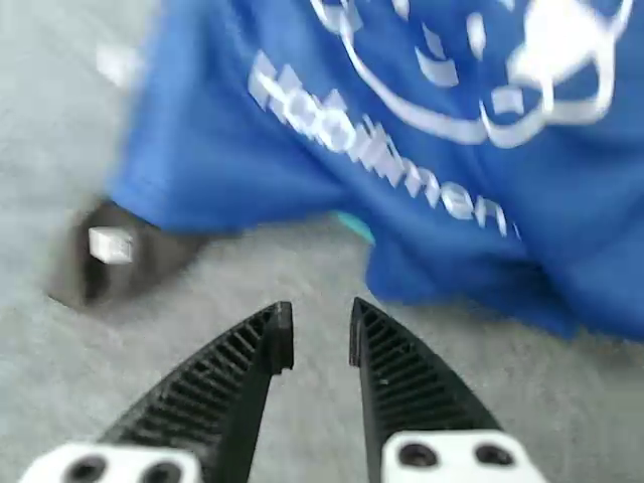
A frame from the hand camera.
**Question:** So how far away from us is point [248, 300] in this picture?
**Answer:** About 22.5 centimetres.

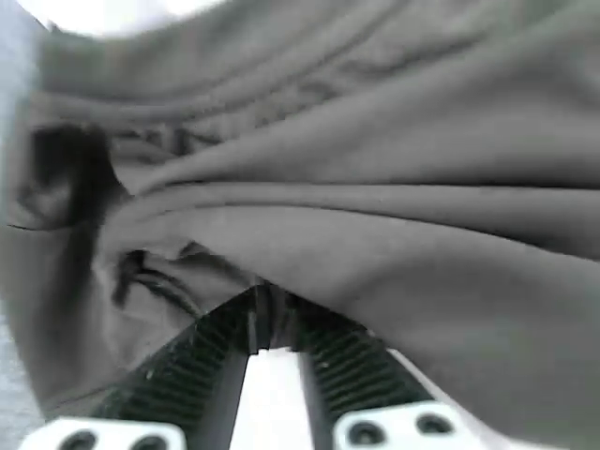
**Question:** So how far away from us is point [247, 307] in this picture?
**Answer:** About 11.6 centimetres.

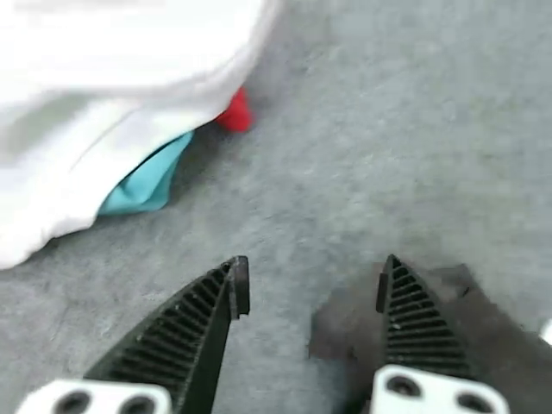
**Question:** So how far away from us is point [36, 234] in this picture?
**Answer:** About 16.2 centimetres.

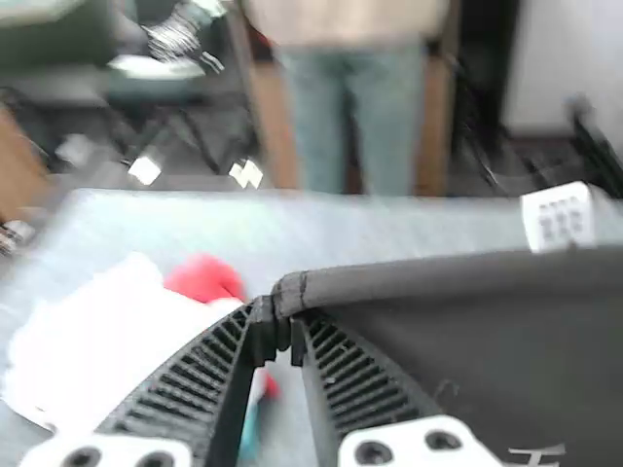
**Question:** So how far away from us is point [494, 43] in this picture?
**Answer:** About 150.9 centimetres.

